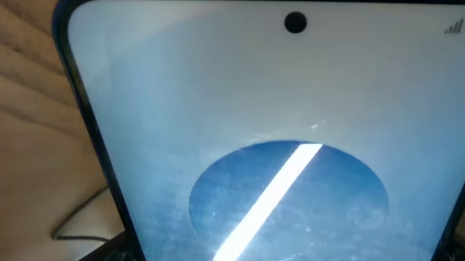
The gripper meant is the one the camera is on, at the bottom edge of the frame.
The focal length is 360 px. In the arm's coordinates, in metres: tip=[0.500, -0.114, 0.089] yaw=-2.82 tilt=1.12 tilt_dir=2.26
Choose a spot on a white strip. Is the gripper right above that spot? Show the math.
White strip: at (237, 240)
Spot straight below the gripper: (277, 250)
Gap right in the picture: about -0.003 m
Gap up in the picture: about 0.015 m
Picture right, in the arm's axes = (cos(yaw), sin(yaw)) = (cos(-2.82), sin(-2.82)) = (-0.949, -0.316)
Picture up, in the arm's axes = (-sin(yaw), cos(yaw)) = (0.316, -0.949)
Move = gap right * picture right + gap up * picture up = -0.003 * (-0.949, -0.316) + 0.015 * (0.316, -0.949) = (0.008, -0.013) m
Goal = tip + move = (0.500, -0.114) + (0.008, -0.013) = (0.508, -0.127) m
Distance to move = sqrt(0.008^2 + (-0.013)^2) = 0.015 m
Lined up (within 0.02 m)? 0.015 < 0.02, so yes
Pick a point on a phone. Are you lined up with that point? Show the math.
Phone: at (296, 98)
Spot straight below the gripper: (277, 250)
Gap right in the picture: about 0.022 m
Gap up in the picture: about 0.039 m
Picture right, in the arm's axes = (cos(yaw), sin(yaw)) = (cos(-2.82), sin(-2.82)) = (-0.949, -0.316)
Picture up, in the arm's axes = (-sin(yaw), cos(yaw)) = (0.316, -0.949)
Move = gap right * picture right + gap up * picture up = 0.022 * (-0.949, -0.316) + 0.039 * (0.316, -0.949) = (-0.009, -0.044) m
Goal = tip + move = (0.500, -0.114) + (-0.009, -0.044) = (0.491, -0.158) m
Distance to move = sqrt((-0.009)^2 + (-0.044)^2) = 0.045 m
Lined up (within 0.02 m)? 0.045 >= 0.02, so no
